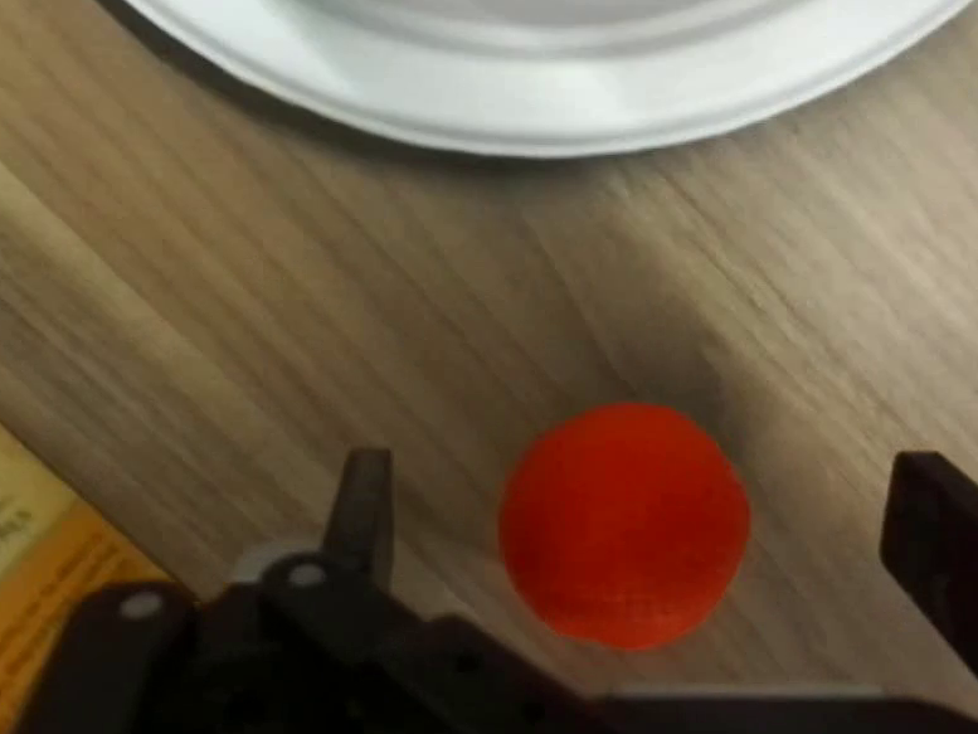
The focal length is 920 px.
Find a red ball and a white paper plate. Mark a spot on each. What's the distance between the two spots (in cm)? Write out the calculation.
Red ball: at (623, 518), depth ≈ 15.2 cm
White paper plate: at (573, 24), depth ≈ 15.9 cm
Difference in the image plane ≈ 8.4 cm
Depth difference = 15.9 - 15.2 = 0.7 cm
Straight-line distance = √(difference in the image plane² + depth difference²) = √(8.4² + 0.7²) = 8.4 cm
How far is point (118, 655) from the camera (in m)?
0.10
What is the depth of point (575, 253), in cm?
17.9
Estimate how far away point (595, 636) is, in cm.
15.8
